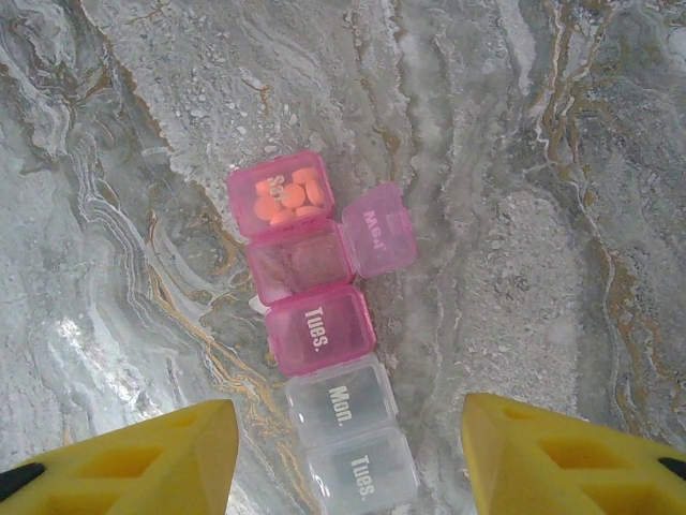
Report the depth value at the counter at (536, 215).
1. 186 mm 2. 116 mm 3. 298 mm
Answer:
1
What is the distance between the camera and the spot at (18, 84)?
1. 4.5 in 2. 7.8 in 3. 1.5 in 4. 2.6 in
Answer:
2
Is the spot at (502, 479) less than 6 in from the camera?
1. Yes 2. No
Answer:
1
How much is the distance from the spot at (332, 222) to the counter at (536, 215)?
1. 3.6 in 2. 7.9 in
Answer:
1
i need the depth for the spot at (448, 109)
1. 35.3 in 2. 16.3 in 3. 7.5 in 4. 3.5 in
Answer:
3
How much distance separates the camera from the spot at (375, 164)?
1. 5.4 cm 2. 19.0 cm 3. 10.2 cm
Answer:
2
